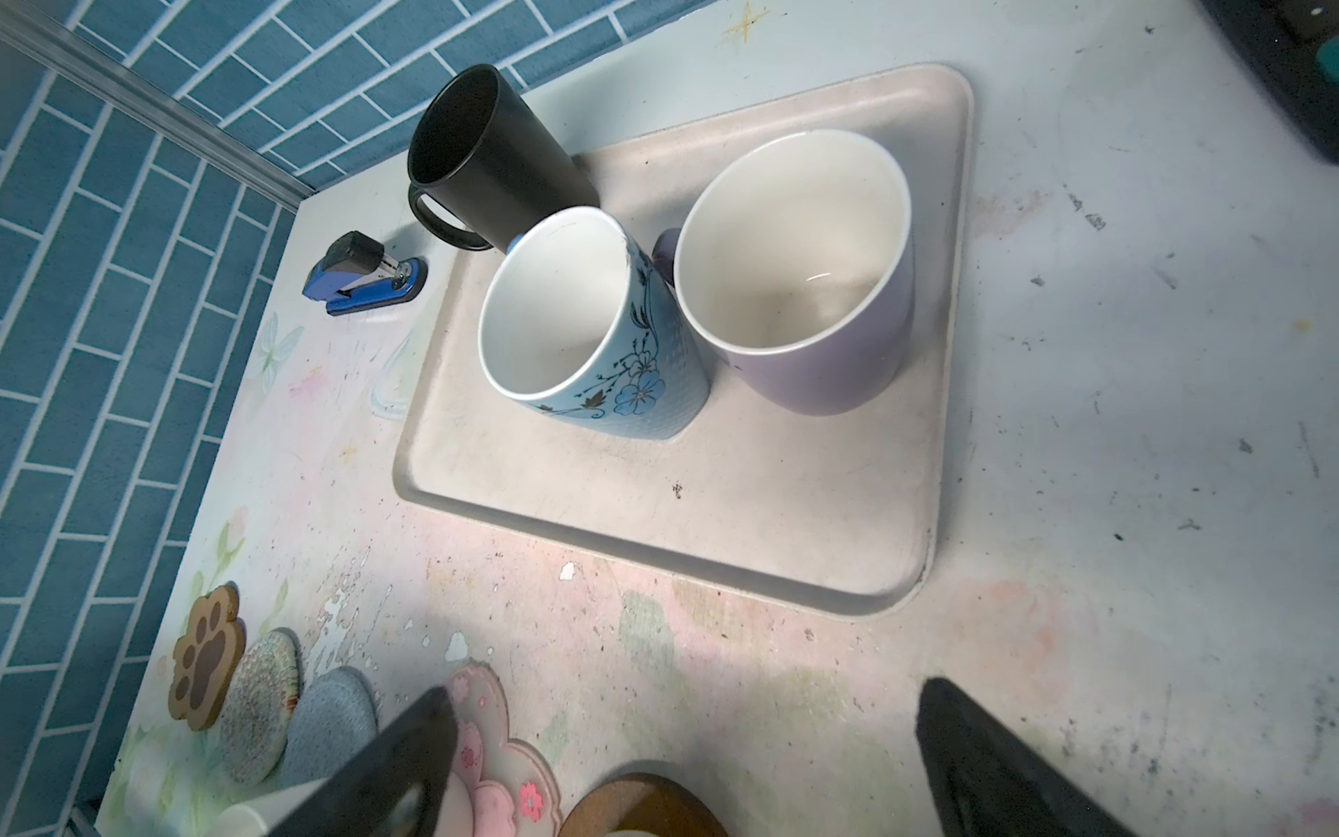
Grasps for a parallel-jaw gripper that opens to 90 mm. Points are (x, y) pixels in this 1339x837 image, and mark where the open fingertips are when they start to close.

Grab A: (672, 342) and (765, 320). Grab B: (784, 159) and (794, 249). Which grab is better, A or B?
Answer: B

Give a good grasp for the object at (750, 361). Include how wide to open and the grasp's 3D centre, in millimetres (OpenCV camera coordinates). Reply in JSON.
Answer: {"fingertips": [[828, 307], [942, 366]], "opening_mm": 48, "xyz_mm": [75, -36, 178]}

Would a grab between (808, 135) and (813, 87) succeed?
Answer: Yes

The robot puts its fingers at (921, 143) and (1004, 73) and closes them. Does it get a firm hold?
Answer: Yes

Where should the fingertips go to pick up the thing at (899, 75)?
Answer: [[916, 147], [1025, 114]]

